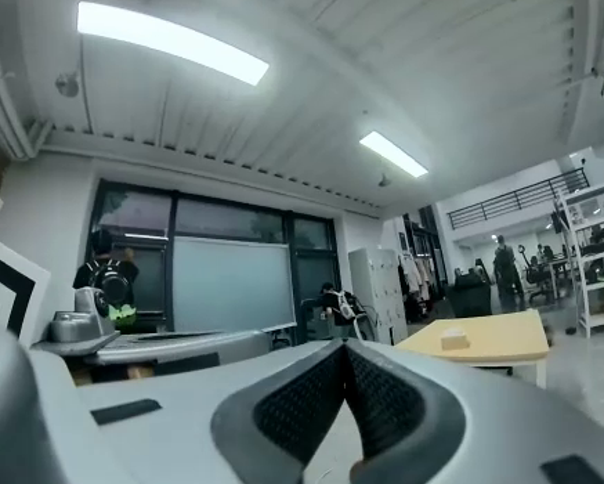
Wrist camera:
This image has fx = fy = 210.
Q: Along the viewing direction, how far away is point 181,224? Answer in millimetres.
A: Point 181,224 sits about 2445 mm away.
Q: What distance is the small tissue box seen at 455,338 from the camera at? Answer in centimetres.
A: 95.5 cm.
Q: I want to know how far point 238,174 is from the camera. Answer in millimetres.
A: I'd estimate 2561 mm.
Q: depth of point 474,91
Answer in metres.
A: Its depth is about 1.268 m.
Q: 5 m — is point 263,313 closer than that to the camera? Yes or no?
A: Yes.
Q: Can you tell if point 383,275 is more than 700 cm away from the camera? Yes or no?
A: No.
